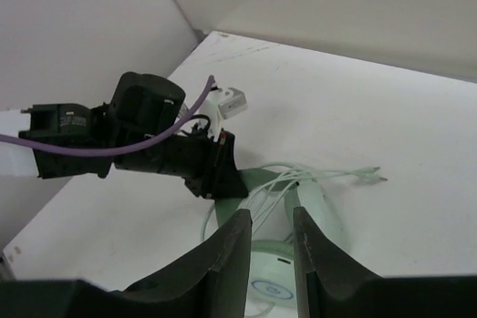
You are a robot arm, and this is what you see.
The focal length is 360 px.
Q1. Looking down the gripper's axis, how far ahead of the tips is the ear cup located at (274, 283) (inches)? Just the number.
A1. 3.0

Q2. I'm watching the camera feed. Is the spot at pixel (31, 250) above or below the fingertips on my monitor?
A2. below

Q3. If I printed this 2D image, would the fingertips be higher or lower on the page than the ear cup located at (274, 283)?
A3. higher

